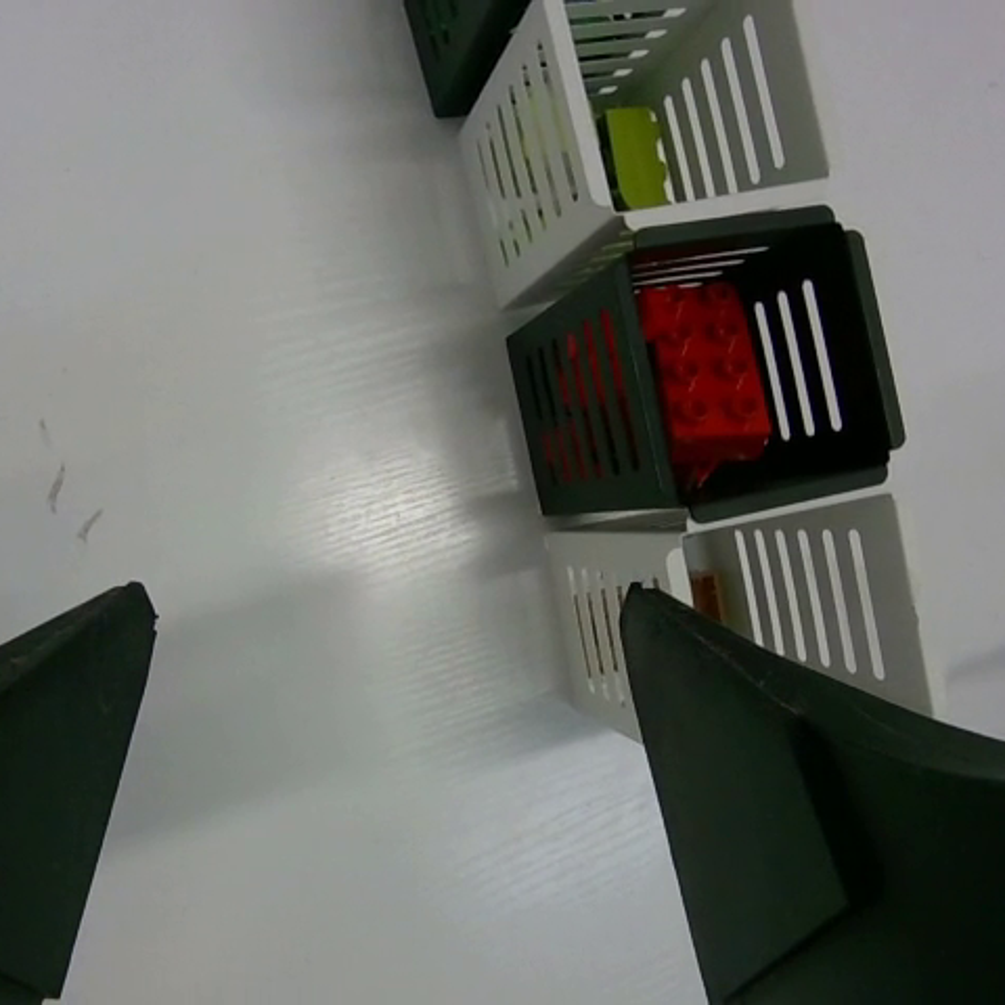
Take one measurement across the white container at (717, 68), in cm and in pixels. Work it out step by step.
Real size ≈ 12.3 cm
Edge pixels: (468, 167), (810, 86)
Apparent size = √((810 - 468)² + (167 - 86)²) = 351 px
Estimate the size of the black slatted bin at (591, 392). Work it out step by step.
Real size ≈ 12.5 cm
Edge pixels: (521, 407), (882, 332)
Apparent size = √((882 - 521)² + (407 - 332)²) = 369 px
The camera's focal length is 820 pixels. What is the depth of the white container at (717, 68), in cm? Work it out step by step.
Depth = focal length · real size / apparent size = 820 · 12.3 / 351 = 28.7 cm
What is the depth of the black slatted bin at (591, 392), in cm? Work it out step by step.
Depth = focal length · real size / apparent size = 820 · 12.5 / 369 = 27.8 cm
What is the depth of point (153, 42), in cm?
30.7
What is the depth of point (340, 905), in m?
0.310
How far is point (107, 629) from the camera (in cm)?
12.9
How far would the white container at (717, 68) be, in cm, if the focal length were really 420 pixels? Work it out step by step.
Depth = focal length · real size / apparent size = 420 · 12.3 / 351 = 14.7 cm
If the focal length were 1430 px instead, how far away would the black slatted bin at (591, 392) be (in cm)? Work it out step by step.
Depth = focal length · real size / apparent size = 1430 · 12.5 / 369 = 48.4 cm
